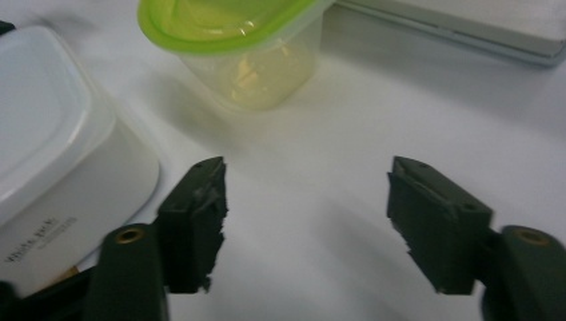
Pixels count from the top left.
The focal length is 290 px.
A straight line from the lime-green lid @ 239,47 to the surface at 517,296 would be 0.13 meters long.
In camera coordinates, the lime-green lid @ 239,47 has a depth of 0.13 meters.
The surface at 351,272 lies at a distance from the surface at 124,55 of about 0.25 meters.
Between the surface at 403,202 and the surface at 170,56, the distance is 0.22 meters.
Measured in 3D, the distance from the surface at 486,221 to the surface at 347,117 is 0.11 meters.
